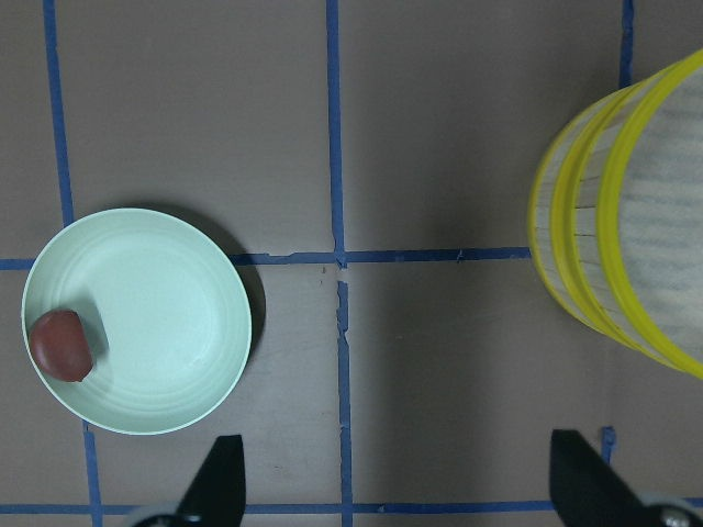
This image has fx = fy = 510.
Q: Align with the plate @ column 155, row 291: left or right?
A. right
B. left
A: B. left
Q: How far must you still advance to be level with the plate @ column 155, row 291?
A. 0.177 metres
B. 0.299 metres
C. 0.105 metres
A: B. 0.299 metres
